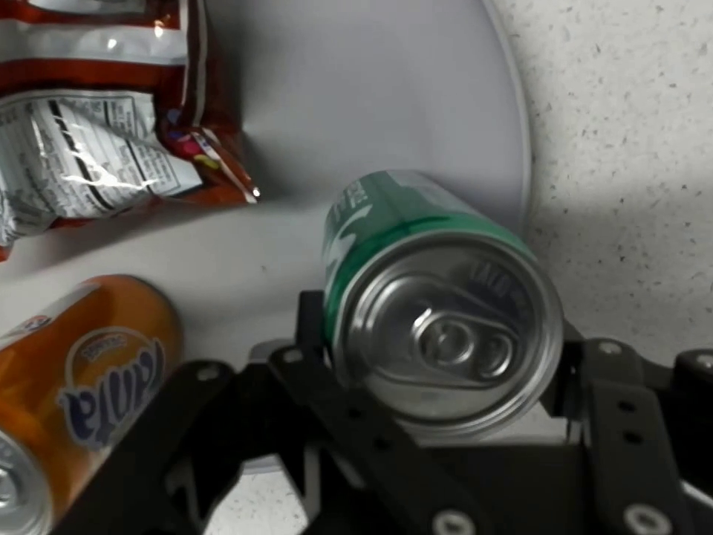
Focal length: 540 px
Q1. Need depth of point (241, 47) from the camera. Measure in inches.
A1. Approximately 8.2 inches.

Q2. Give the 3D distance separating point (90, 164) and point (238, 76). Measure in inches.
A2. Approximately 2.7 inches.

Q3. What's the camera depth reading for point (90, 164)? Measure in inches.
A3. Approximately 6.8 inches.

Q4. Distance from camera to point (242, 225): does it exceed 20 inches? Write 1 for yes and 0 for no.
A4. 0

